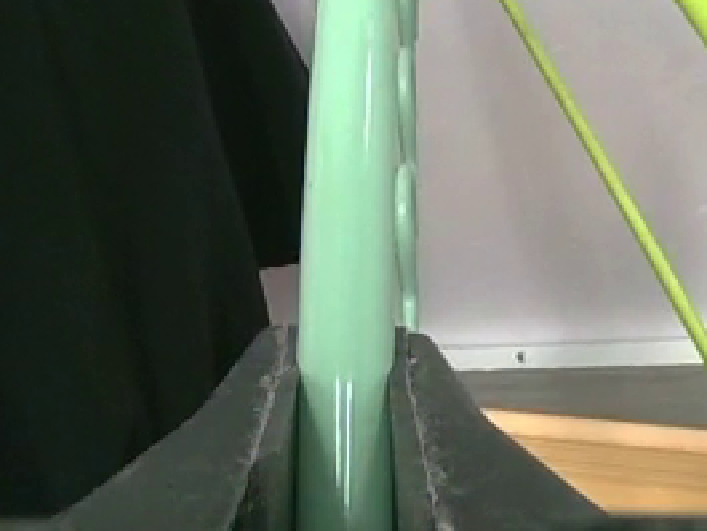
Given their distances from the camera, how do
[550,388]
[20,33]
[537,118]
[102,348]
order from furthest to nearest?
[550,388]
[537,118]
[102,348]
[20,33]

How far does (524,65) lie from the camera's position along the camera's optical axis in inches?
22.14

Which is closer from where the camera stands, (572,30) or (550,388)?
(572,30)

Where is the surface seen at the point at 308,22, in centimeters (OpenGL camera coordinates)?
(-2.4, 12.8, -55.0)

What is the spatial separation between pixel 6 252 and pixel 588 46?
32.6 centimetres

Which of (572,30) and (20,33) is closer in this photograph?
(20,33)

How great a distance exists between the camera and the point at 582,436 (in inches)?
24.84

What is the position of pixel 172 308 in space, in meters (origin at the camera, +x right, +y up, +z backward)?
(-0.077, -0.018, -0.446)

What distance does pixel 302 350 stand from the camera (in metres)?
0.127

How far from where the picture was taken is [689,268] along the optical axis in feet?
2.233

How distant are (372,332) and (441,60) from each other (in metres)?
0.455

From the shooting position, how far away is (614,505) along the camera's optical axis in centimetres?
64.8

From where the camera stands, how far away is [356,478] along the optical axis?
11.7 cm

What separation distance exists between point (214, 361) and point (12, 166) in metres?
0.147

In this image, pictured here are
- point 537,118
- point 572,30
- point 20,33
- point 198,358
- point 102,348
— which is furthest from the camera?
point 537,118

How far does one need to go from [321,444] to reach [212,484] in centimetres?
3.0

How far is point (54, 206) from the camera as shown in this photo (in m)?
0.382

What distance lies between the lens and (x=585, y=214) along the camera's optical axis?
0.648 m

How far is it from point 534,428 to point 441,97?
0.209 m

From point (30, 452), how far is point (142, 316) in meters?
0.073

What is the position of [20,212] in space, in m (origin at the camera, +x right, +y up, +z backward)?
(-0.117, 0.019, -0.369)

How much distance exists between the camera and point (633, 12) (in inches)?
20.89
